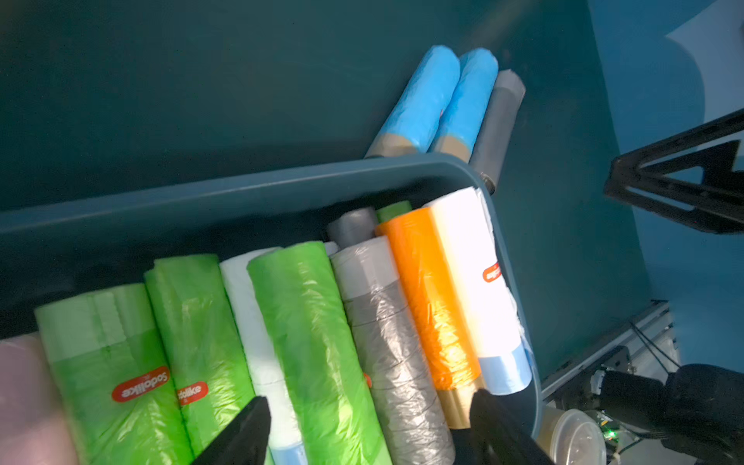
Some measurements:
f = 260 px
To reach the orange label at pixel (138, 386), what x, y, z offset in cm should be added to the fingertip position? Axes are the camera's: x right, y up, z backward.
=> (-11.7, -1.6, -3.8)
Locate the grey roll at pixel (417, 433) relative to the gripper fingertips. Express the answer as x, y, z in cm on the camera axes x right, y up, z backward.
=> (3.1, -5.4, -6.2)
